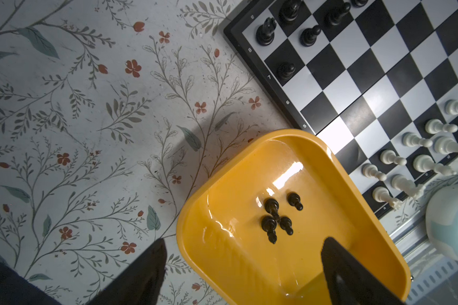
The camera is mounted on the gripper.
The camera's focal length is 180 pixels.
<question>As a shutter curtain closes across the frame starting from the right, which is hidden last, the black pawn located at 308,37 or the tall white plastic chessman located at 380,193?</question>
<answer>the black pawn</answer>
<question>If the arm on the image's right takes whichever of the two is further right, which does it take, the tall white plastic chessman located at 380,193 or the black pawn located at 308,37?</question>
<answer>the tall white plastic chessman</answer>
